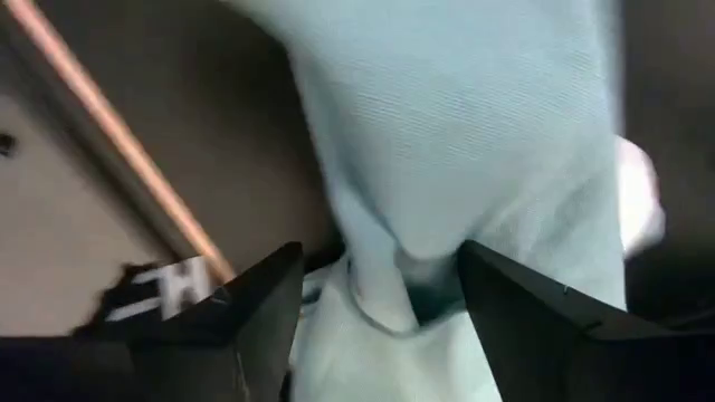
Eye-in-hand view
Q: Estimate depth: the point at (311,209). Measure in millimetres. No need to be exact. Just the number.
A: 137
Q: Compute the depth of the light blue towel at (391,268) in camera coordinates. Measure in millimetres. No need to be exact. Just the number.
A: 108
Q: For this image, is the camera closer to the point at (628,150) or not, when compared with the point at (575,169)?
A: No.
